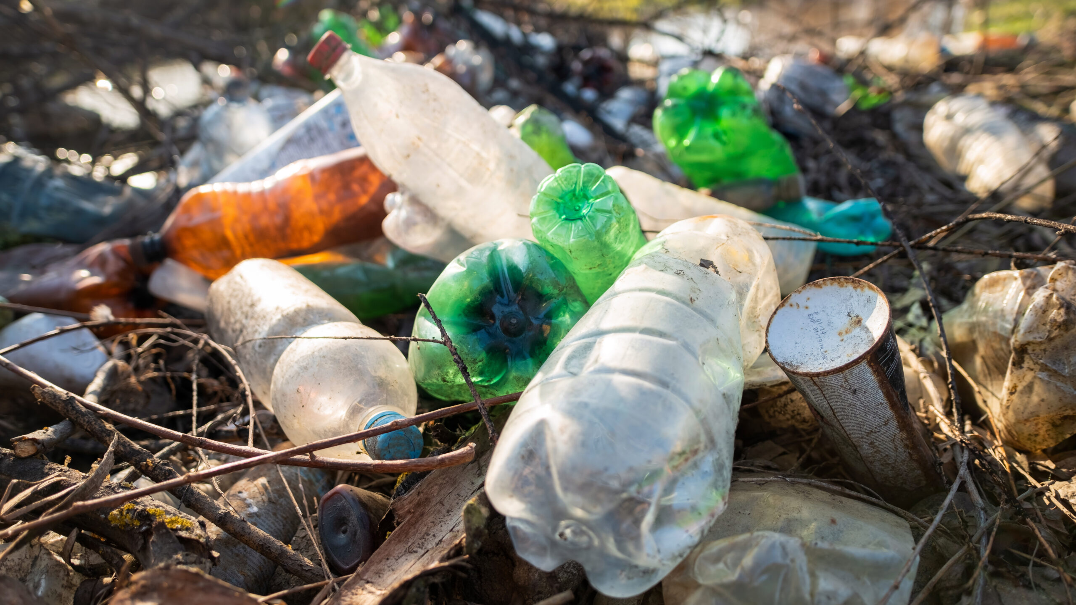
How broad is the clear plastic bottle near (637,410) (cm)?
About 9.7 cm
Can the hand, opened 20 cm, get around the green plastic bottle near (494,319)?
Yep
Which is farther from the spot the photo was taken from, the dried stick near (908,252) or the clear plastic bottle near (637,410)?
The dried stick
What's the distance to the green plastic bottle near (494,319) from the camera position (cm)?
About 45.8 cm
